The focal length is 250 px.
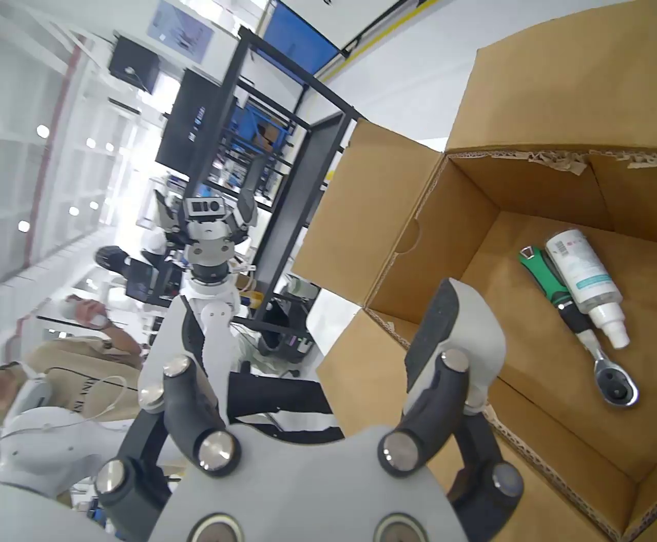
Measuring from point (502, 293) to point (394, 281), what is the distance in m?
0.156

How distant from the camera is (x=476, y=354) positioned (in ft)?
0.238

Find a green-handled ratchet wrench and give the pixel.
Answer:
[591, 340]

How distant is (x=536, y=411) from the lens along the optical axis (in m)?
0.261

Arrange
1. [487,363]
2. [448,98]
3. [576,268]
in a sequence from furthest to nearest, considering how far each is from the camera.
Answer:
[448,98], [576,268], [487,363]

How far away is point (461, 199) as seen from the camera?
0.343 metres

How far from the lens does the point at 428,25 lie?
5.967ft

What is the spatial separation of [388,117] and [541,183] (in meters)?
2.003

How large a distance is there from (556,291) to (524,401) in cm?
13.4

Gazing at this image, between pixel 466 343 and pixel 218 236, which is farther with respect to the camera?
pixel 218 236

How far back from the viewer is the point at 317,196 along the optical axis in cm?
79.9

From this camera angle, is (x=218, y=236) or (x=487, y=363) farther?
(x=218, y=236)

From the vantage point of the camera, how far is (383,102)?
6.689 feet

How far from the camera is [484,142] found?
25.6cm

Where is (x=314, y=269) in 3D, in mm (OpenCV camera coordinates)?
(-10, 2, 383)

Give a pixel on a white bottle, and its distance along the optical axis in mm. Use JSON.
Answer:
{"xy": [582, 272], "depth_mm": 246}

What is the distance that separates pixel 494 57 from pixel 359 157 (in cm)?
18.7

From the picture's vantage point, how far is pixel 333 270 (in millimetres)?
374

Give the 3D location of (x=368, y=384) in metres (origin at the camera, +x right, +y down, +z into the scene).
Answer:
(0.058, 0.141, 0.302)
